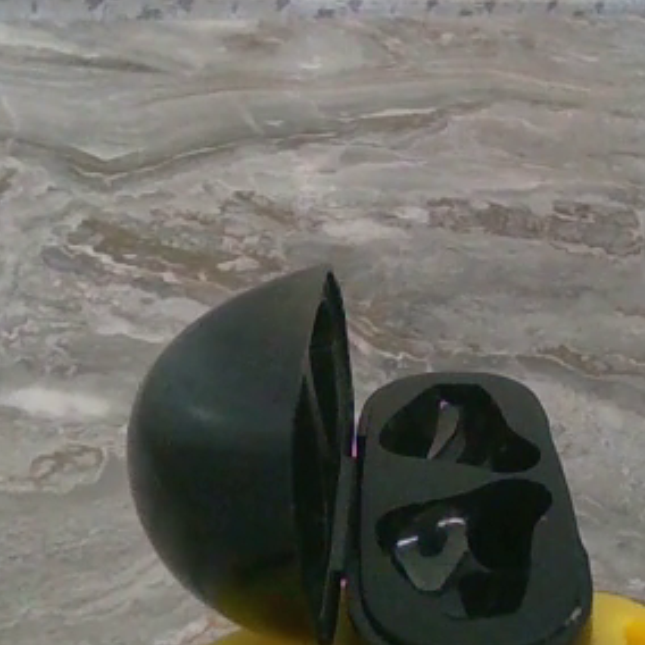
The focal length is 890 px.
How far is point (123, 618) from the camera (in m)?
0.237
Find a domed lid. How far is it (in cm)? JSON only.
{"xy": [241, 432], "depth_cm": 6.6}
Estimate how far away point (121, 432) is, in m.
0.281
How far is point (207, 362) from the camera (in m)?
0.073
